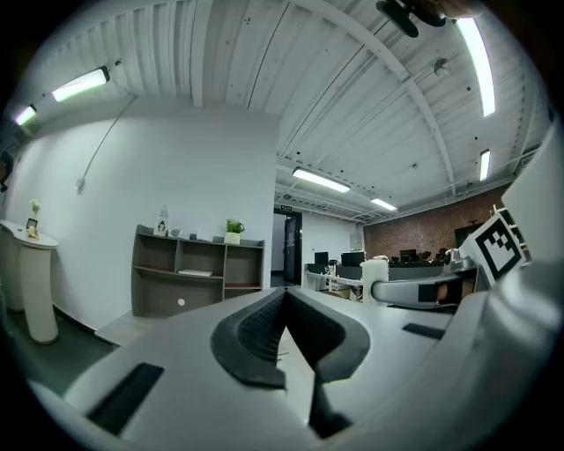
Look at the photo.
In the depth comparison of the spot at pixel column 393, row 138 and the spot at pixel column 384, row 218, the closer one is the spot at pixel column 393, row 138.
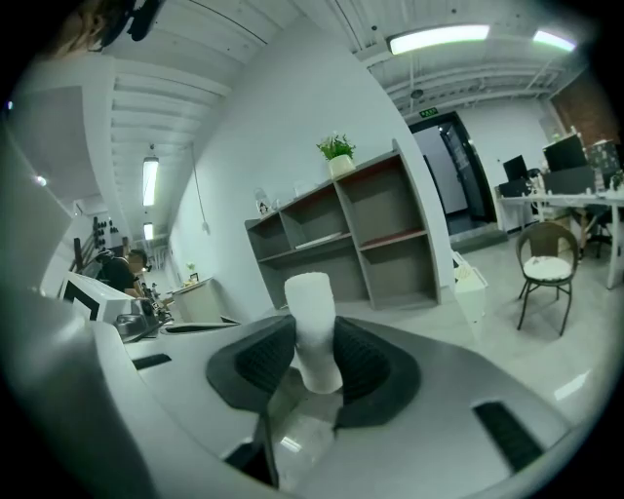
In the depth comparison of the spot at pixel column 251, row 123 and the spot at pixel column 367, row 241, the closer one is the spot at pixel column 367, row 241.
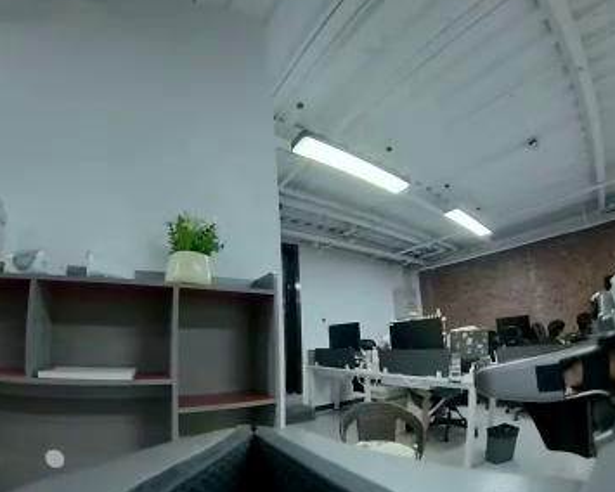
In the depth comparison of the spot at pixel column 444, row 246 and the spot at pixel column 200, row 250, the closer one is the spot at pixel column 200, row 250.
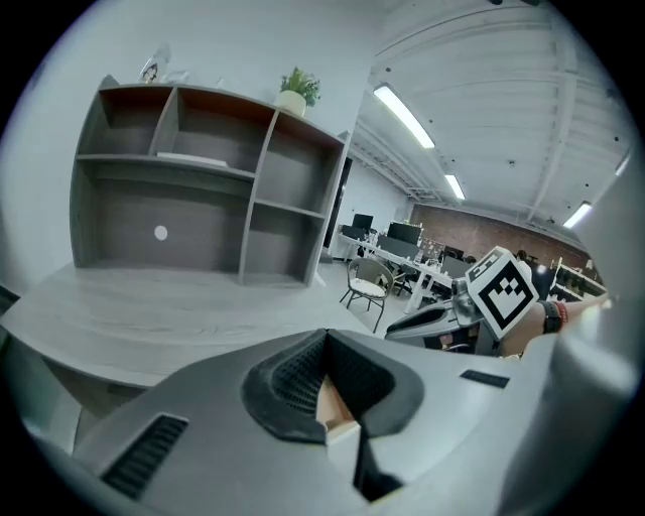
In the depth comparison of the spot at pixel column 371, row 293 and the spot at pixel column 446, row 314, the closer one is the spot at pixel column 446, row 314.
